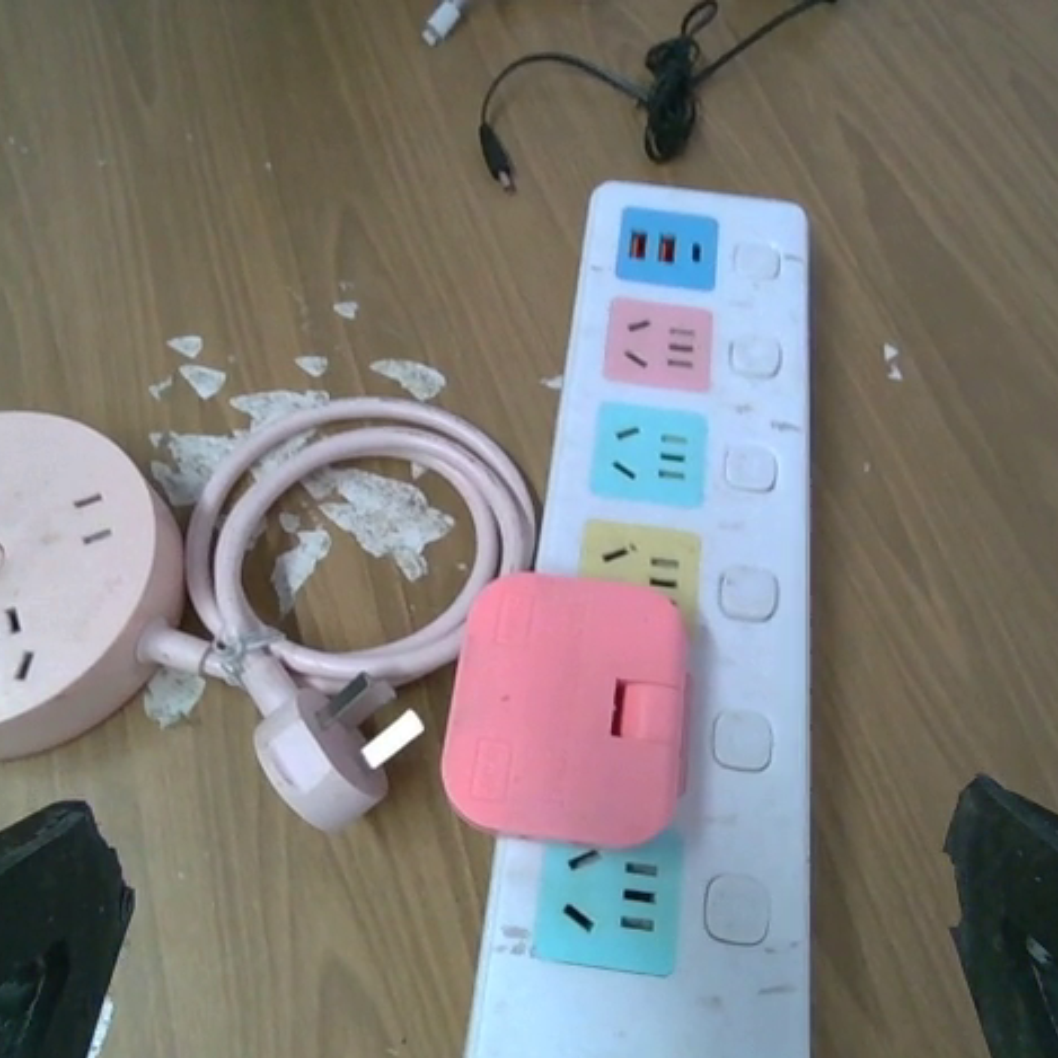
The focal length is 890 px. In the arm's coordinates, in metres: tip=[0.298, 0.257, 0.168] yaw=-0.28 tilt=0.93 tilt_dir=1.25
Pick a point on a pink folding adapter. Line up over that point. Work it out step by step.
Pink folding adapter: pixel (569, 693)
Going straight down, the gripper lands at: (511, 926)
Error right in the image ≈ 0.013 m
Error up in the image ≈ 0.052 m
Image right, in the arm's axes = (cos(yaw), sin(yaw)) = (cos(-0.28), sin(-0.28)) = (0.961, -0.276)
Image up, in the arm's axes = (-sin(yaw), cos(yaw)) = (0.276, 0.961)
Move = error right × image right + error up × image up = 0.013 × (0.961, -0.276) + 0.052 × (0.276, 0.961) = (0.027, 0.046) m
Goal = tip + move = (0.298, 0.257) + (0.027, 0.046) = (0.325, 0.303) m
Distance to move = √(0.027² + 0.046²) = 0.053 m
Lined up before moving (within 0.02 m)? 0.053 ≥ 0.02, so no
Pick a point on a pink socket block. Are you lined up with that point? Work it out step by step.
Pink socket block: pixel (659, 344)
Going straight down, the gripper lands at: (511, 926)
Error right in the image ≈ 0.047 m
Error up in the image ≈ 0.173 m
Image right, in the arm's axes = (cos(yaw), sin(yaw)) = (cos(-0.28), sin(-0.28)) = (0.961, -0.276)
Image up, in the arm's axes = (-sin(yaw), cos(yaw)) = (0.276, 0.961)
Move = error right × image right + error up × image up = 0.047 × (0.961, -0.276) + 0.173 × (0.276, 0.961) = (0.093, 0.153) m
Goal = tip + move = (0.298, 0.257) + (0.093, 0.153) = (0.391, 0.410) m
Distance to move = √(0.093² + 0.153²) = 0.179 m
Lined up (within 0.02 m)? 0.179 ≥ 0.02, so no
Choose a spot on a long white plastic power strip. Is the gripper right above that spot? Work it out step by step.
Long white plastic power strip: pixel (680, 986)
Going straight down, the gripper lands at: (511, 926)
Error right in the image ≈ 0.039 m
Error up in the image ≈ -0.014 m
Image right, in the arm's axes = (cos(yaw), sin(yaw)) = (cos(-0.28), sin(-0.28)) = (0.961, -0.276)
Image up, in the arm's axes = (-sin(yaw), cos(yaw)) = (0.276, 0.961)
Move = error right × image right + error up × image up = 0.039 × (0.961, -0.276) + (-0.014) × (0.276, 0.961) = (0.034, -0.024) m
Goal = tip + move = (0.298, 0.257) + (0.034, -0.024) = (0.332, 0.233) m
Distance to move = √(0.034² + (-0.024)²) = 0.042 m
Lined up (within 0.02 m)? 0.042 ≥ 0.02, so no
